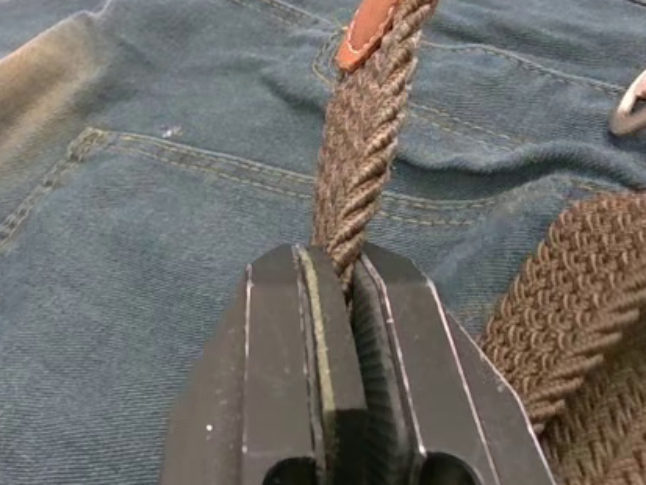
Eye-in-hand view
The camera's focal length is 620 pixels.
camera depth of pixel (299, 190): 0.186m.
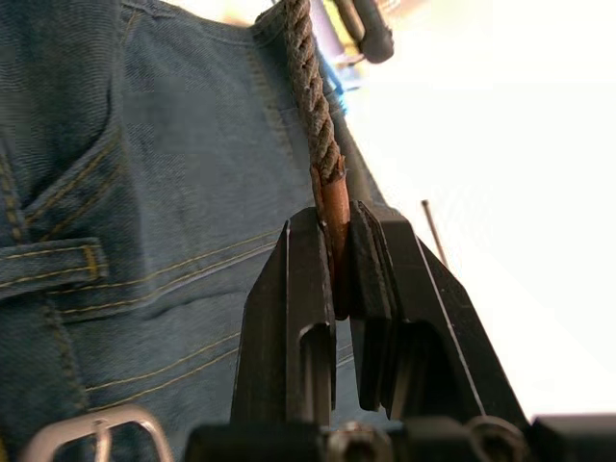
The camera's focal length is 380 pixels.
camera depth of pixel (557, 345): 0.527m.
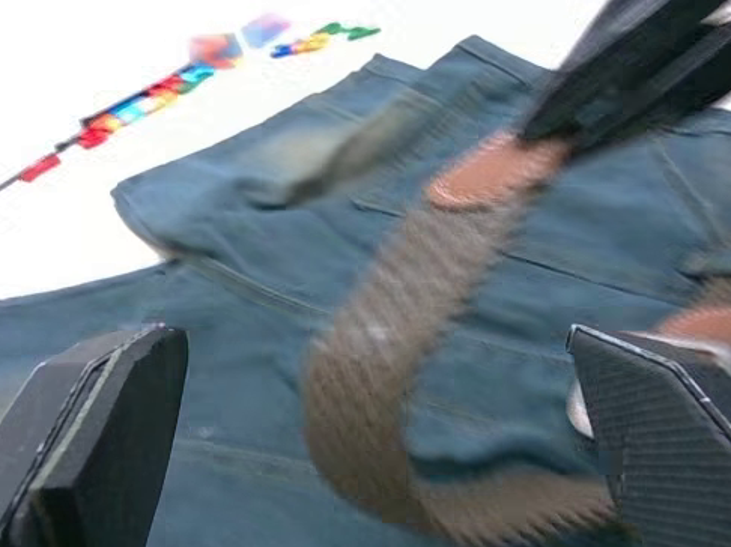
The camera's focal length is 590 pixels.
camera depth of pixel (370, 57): 0.534m.
